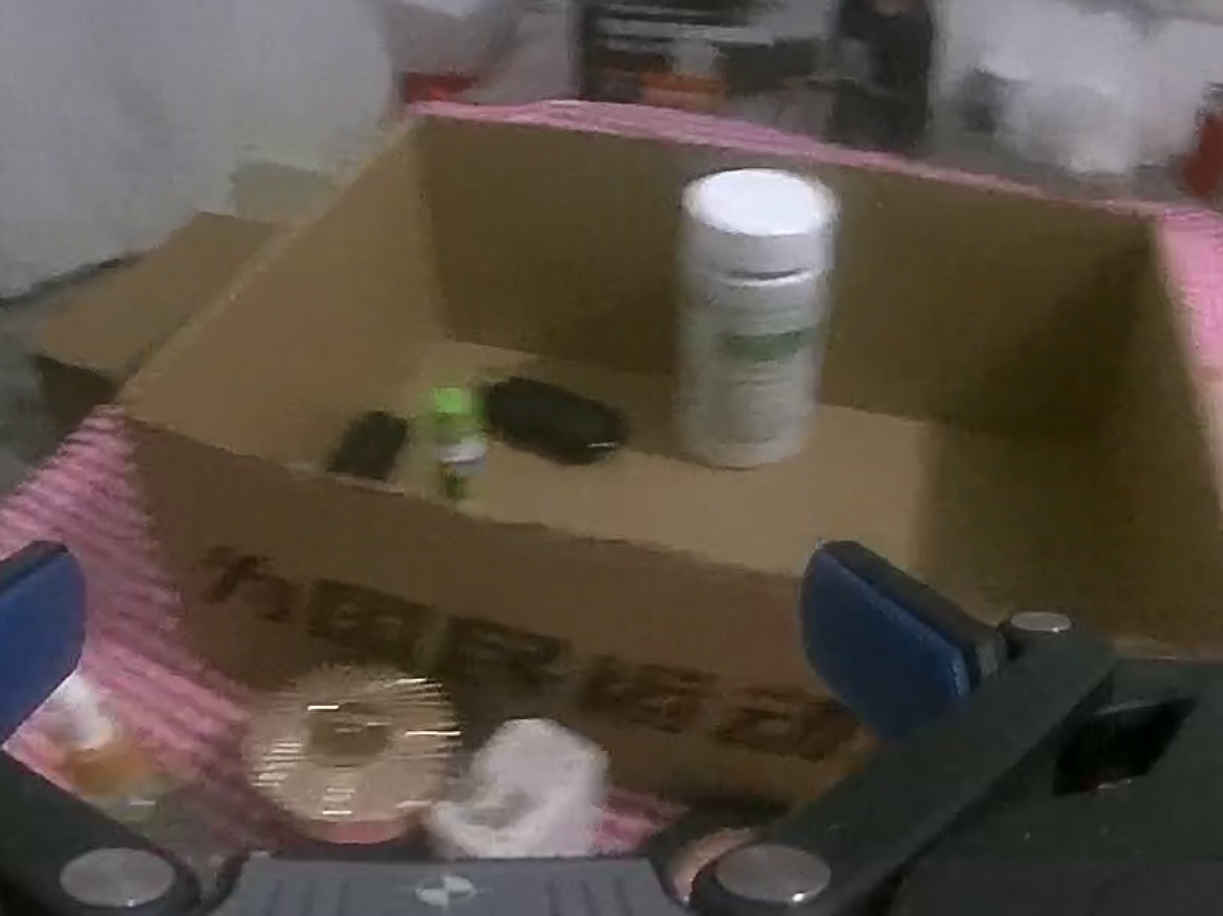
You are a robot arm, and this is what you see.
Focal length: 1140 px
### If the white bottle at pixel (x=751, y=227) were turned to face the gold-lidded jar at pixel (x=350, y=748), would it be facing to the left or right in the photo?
left

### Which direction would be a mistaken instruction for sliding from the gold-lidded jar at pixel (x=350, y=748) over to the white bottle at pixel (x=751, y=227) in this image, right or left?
left

